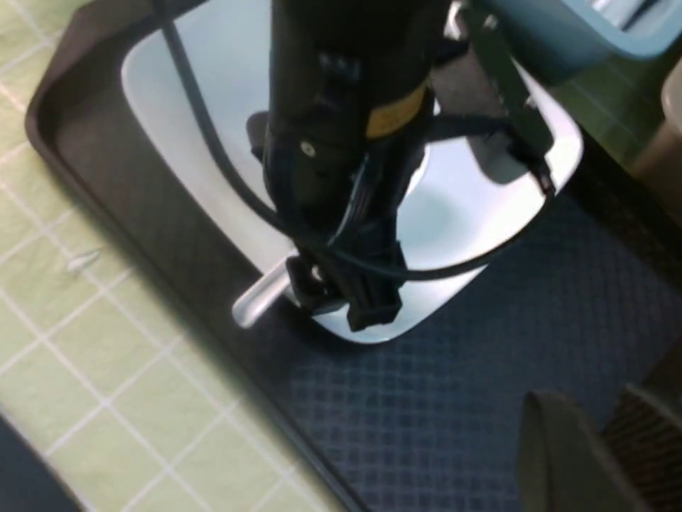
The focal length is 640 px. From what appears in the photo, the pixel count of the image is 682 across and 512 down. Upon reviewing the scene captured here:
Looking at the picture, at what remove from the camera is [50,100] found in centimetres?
38.2

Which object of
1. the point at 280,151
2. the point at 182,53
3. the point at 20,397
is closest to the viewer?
the point at 280,151

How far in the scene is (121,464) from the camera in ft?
1.102

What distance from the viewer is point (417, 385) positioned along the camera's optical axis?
0.383 metres

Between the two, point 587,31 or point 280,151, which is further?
point 587,31

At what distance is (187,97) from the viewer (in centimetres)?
40.0

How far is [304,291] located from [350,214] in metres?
0.075

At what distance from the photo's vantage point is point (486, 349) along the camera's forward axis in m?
0.401

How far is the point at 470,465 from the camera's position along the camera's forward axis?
1.227ft

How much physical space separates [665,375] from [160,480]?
318 millimetres

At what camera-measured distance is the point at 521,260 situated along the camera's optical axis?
1.406 feet

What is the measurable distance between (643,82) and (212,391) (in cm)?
41.0

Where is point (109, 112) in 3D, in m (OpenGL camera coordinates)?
(-0.140, 0.087, -0.397)

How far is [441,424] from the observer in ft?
1.242

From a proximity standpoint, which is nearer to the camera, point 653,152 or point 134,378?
point 134,378

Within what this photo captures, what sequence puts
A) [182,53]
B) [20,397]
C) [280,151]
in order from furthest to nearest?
[182,53] > [20,397] > [280,151]

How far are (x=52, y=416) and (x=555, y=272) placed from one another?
31.7 centimetres

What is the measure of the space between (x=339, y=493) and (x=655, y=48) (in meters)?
0.334

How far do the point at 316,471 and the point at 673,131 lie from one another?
292 millimetres

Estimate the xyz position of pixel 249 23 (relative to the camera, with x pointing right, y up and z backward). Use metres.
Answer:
(-0.061, 0.155, -0.436)

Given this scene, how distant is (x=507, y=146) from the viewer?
298 millimetres

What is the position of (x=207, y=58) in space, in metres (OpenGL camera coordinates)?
(-0.085, 0.126, -0.419)
